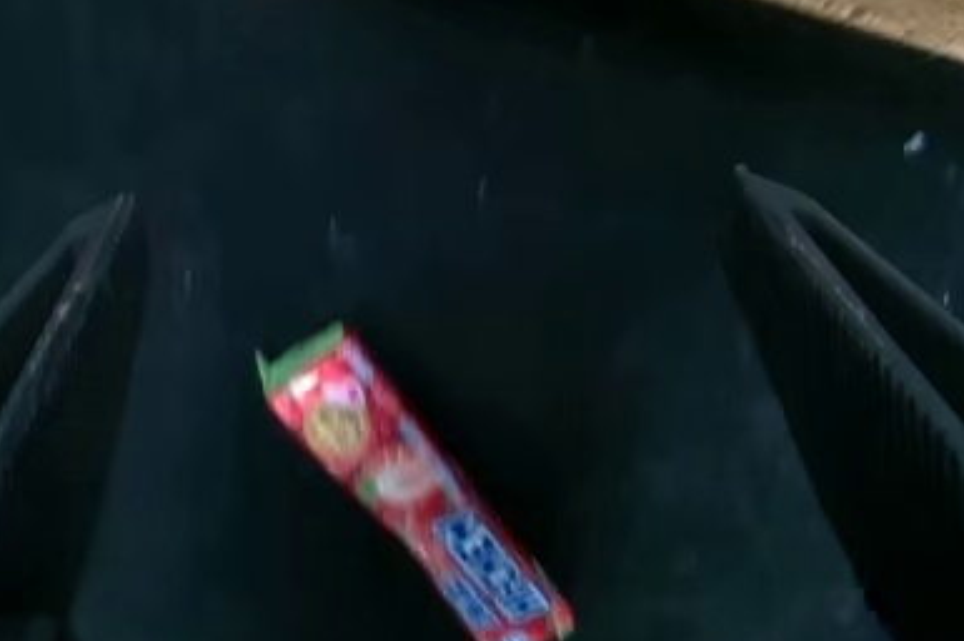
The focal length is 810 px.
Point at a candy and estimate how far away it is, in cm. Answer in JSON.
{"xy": [336, 401], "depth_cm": 23.0}
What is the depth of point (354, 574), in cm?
26.0
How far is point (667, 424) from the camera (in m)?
0.265
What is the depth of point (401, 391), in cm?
24.9
